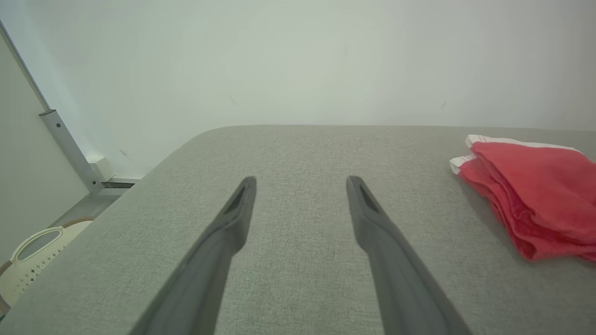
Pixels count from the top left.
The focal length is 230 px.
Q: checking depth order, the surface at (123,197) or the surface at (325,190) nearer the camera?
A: The surface at (325,190).
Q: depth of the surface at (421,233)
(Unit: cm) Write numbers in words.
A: Twenty-three centimetres.
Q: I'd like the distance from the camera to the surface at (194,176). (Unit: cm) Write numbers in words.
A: Thirty-five centimetres.
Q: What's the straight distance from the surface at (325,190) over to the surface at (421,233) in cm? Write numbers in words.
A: Twelve centimetres.
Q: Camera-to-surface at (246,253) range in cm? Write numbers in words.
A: Twenty-three centimetres.
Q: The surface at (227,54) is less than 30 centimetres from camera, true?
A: Nope.
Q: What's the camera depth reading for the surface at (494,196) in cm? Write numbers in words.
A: Twenty-three centimetres.
